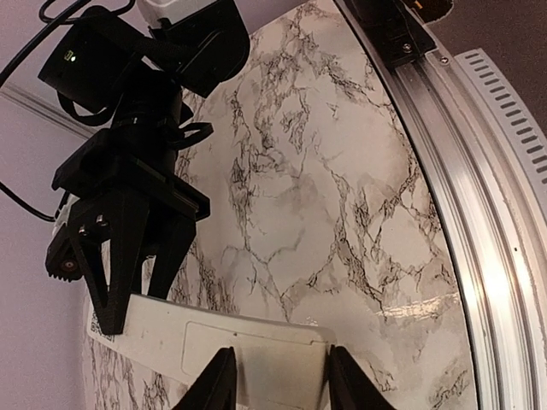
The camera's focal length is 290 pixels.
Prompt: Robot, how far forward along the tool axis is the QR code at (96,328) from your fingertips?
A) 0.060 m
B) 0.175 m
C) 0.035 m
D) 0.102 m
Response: C

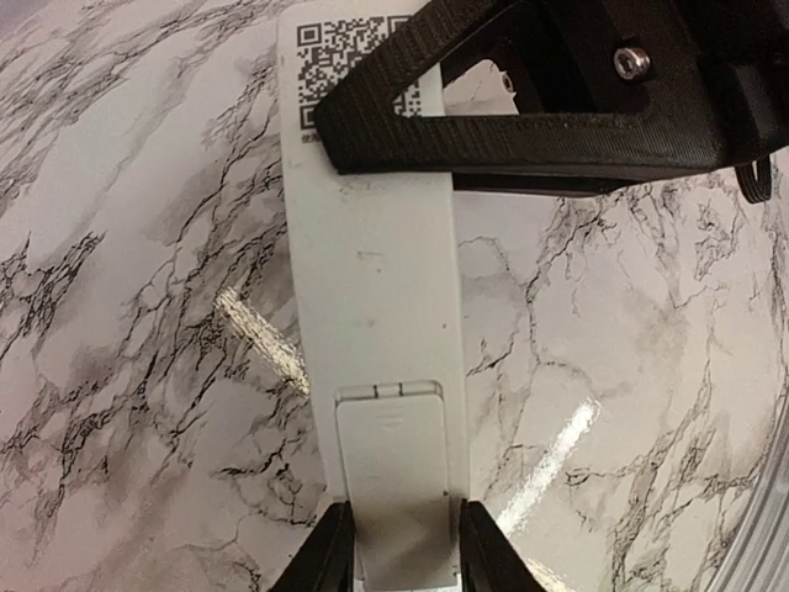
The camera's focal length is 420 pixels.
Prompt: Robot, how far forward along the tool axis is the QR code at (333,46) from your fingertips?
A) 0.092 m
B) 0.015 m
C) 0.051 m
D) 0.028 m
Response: D

